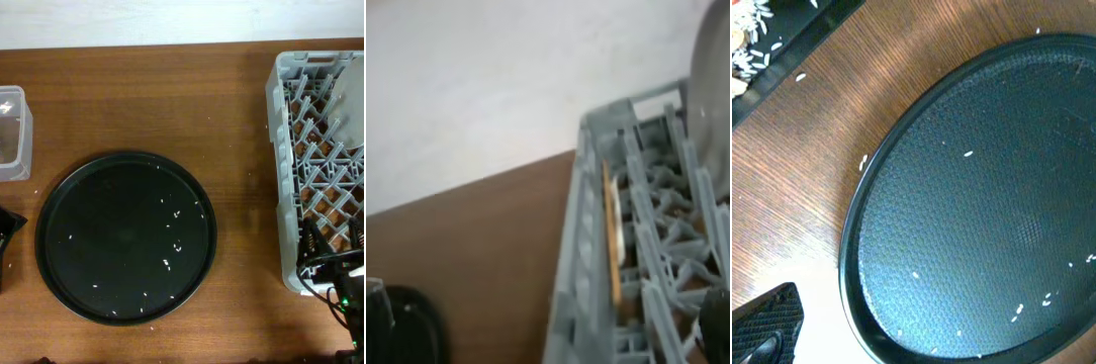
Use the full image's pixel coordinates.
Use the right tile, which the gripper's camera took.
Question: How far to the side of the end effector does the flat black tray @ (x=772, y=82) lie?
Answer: Compared with the fingertips, the flat black tray @ (x=772, y=82) sits off to the side by 10.4 cm left.

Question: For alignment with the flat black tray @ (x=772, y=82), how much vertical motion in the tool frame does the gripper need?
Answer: In the gripper frame, the flat black tray @ (x=772, y=82)'s up/down displacement from the approach line is 4.3 cm up.

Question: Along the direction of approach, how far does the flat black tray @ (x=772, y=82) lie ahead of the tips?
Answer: To be level with the flat black tray @ (x=772, y=82), the gripper must still advance 11.3 cm.

